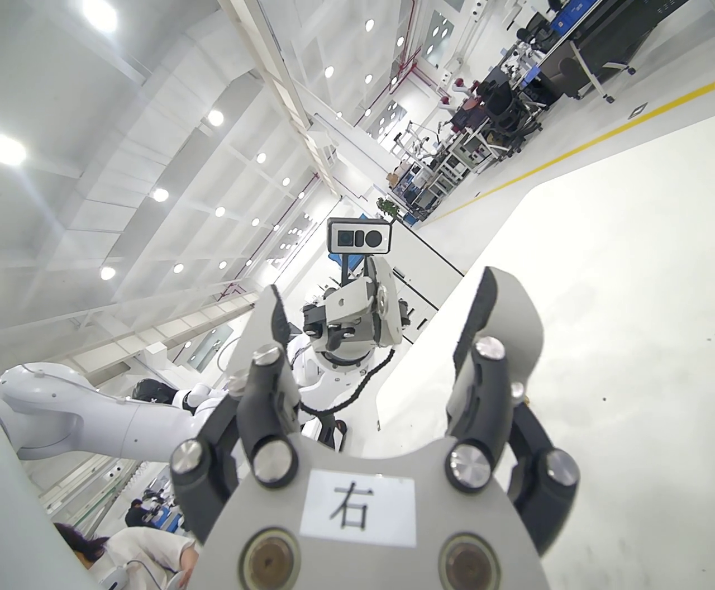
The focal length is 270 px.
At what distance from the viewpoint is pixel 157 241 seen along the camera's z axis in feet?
12.132

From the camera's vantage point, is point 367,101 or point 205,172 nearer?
point 205,172

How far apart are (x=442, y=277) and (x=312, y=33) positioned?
385.2 centimetres

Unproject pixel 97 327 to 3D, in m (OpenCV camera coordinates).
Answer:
(-3.736, 0.705, 3.590)

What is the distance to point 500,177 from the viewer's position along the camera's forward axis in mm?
3795

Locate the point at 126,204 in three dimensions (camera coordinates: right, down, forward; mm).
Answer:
(-2656, -854, 2929)

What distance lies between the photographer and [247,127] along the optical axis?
3.873 metres

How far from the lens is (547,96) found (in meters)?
3.896

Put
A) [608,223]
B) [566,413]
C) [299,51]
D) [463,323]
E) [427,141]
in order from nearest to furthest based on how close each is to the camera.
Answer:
[566,413] → [608,223] → [463,323] → [299,51] → [427,141]

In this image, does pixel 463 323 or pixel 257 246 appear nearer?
pixel 463 323

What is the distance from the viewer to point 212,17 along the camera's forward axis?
2.411m

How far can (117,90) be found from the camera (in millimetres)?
2175

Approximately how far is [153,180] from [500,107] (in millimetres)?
4745

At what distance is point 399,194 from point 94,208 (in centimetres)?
493.4

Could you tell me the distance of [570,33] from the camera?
2068 millimetres

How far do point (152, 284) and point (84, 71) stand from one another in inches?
119.40

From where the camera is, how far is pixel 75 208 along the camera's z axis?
2478 mm

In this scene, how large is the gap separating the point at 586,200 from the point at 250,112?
4.470 meters

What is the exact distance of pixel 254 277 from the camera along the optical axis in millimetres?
6125

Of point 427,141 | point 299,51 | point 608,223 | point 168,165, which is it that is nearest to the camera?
point 608,223

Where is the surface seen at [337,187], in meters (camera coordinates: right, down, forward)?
(-0.428, -2.099, 6.095)

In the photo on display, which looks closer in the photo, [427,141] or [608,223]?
[608,223]

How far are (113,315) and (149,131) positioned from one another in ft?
9.079
